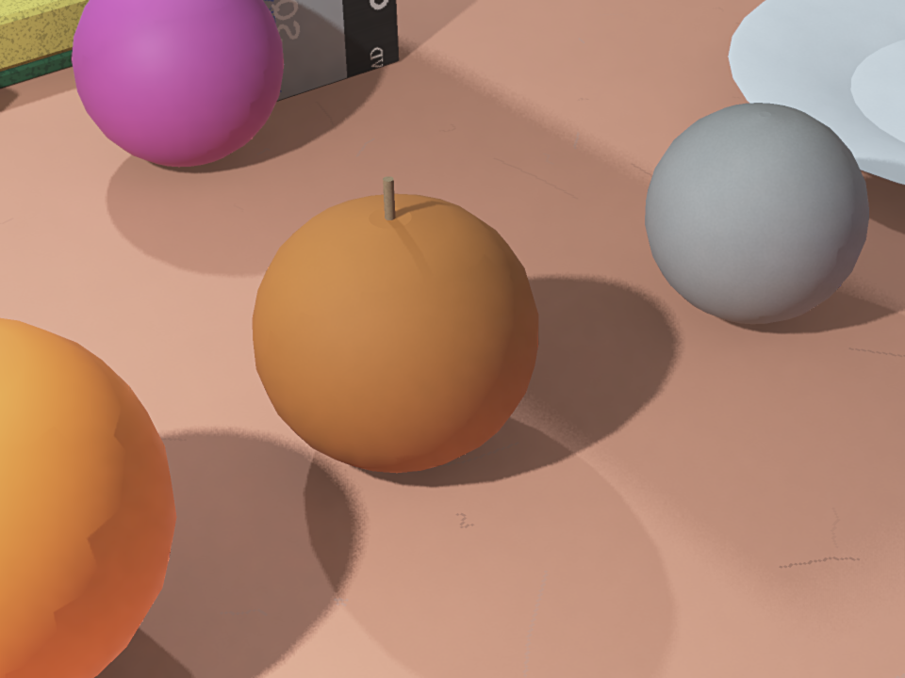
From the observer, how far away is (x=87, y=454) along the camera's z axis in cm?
30.7

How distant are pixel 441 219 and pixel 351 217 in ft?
0.069

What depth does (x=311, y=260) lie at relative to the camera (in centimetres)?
37.3

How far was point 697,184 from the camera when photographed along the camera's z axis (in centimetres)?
42.1

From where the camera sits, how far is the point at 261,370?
1.264ft

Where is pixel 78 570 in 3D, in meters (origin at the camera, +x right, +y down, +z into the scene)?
(-0.069, 0.043, 0.303)

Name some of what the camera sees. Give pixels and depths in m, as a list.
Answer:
- ball (757, 213): 0.414 m

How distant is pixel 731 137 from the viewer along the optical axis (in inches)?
16.60

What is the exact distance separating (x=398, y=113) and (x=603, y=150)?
7.5 cm

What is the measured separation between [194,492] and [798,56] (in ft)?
0.937

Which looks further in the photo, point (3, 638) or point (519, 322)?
point (519, 322)

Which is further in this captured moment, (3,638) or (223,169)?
(223,169)

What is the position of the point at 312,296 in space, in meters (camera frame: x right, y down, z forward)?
(-0.031, -0.010, 0.368)

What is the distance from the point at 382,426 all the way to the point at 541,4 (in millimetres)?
315

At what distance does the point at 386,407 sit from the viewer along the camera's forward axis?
0.366 m

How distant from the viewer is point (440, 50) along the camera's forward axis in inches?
23.90

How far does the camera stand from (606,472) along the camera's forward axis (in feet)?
1.313

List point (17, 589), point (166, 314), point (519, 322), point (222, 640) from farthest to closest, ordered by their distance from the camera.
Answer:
point (166, 314) > point (519, 322) > point (222, 640) > point (17, 589)
